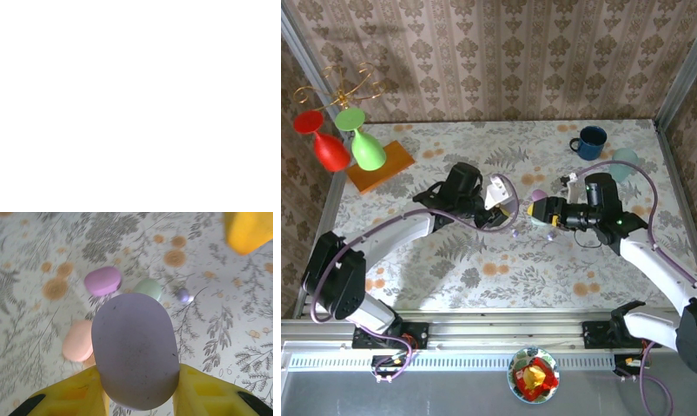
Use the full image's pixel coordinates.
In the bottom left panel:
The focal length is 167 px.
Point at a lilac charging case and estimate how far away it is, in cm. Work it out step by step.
Pixel: (136, 352)
Endpoints: (96, 361), (175, 343)
Apparent size = √((175 − 96)² + (361 − 343)²) = 81 px
True size ≈ 3.9 cm
Depth = focal length × true size ÷ apparent size = 167 × 3.9 ÷ 81 = 8.0 cm
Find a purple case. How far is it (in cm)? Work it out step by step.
Pixel: (103, 281)
Endpoints: (86, 288), (120, 275)
Apparent size = √((120 − 86)² + (288 − 275)²) = 36 px
True size ≈ 5.8 cm
Depth = focal length × true size ÷ apparent size = 167 × 5.8 ÷ 36 = 26.9 cm
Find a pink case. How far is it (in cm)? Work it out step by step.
Pixel: (77, 341)
Endpoints: (77, 320), (77, 361)
Apparent size = 361 − 320 = 41 px
True size ≈ 5.7 cm
Depth = focal length × true size ÷ apparent size = 167 × 5.7 ÷ 41 = 23.2 cm
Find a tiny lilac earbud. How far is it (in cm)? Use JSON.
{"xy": [183, 295], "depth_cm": 25.8}
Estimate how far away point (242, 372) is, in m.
0.22
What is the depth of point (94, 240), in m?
0.33
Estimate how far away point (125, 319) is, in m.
0.08
